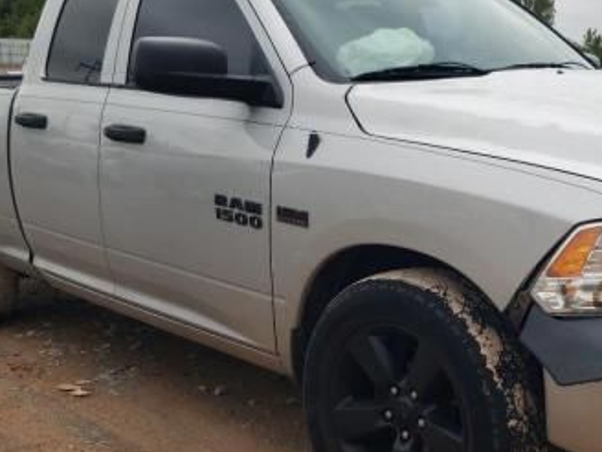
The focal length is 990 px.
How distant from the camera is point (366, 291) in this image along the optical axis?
2912 millimetres

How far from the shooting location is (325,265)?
3.17 meters

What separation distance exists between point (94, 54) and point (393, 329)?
2148mm

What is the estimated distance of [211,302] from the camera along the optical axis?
3.66 m

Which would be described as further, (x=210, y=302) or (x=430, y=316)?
(x=210, y=302)

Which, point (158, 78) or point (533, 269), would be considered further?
point (158, 78)

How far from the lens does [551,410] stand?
252 cm

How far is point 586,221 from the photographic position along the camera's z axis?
2406 millimetres

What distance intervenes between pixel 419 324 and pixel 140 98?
173 centimetres

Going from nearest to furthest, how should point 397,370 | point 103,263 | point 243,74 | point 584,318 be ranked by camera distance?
point 584,318
point 397,370
point 243,74
point 103,263

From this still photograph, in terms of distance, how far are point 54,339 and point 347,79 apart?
110 inches

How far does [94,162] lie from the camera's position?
13.5 ft

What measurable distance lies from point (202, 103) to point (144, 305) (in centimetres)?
91

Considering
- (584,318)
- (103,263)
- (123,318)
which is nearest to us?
(584,318)

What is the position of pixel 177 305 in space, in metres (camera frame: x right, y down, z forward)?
(-0.48, 0.31, 3.89)

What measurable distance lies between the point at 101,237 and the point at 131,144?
480 millimetres

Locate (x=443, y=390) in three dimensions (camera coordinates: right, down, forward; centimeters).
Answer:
(41, 48, 281)

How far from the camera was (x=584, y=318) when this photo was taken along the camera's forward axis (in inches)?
94.8

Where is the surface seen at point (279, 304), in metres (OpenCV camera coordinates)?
(-0.07, 0.26, 3.34)

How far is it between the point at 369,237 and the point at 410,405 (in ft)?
1.67

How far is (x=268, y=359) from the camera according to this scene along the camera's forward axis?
352 cm

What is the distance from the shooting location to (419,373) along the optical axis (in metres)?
2.81

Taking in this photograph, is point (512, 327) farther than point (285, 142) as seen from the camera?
No
